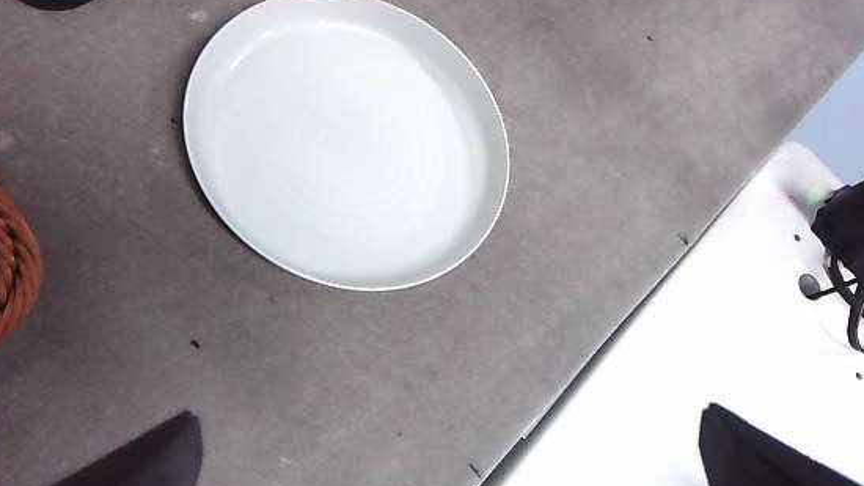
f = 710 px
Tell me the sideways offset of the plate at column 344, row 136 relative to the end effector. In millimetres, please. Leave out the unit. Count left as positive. 64
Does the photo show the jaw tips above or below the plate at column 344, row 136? below
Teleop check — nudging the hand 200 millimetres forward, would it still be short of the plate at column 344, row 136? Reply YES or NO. YES
